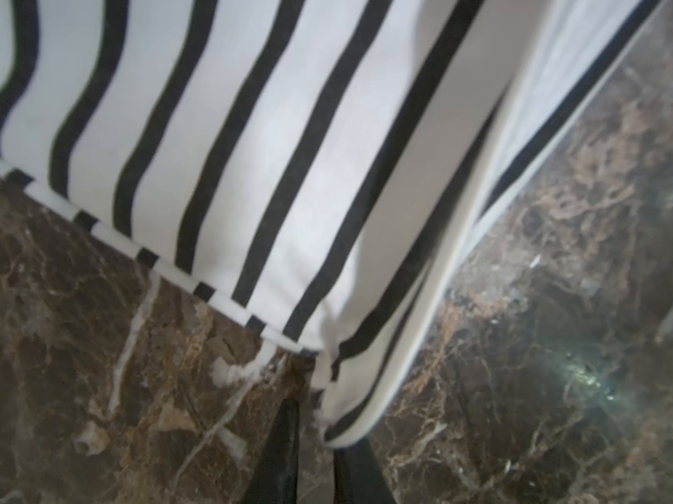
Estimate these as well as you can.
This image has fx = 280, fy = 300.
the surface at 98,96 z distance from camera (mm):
72
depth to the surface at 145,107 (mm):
73
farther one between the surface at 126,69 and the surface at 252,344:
surface at 252,344
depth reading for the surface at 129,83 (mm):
72
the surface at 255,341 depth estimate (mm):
93
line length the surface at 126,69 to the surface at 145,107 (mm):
10
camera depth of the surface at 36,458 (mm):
104
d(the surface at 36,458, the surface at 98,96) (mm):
134
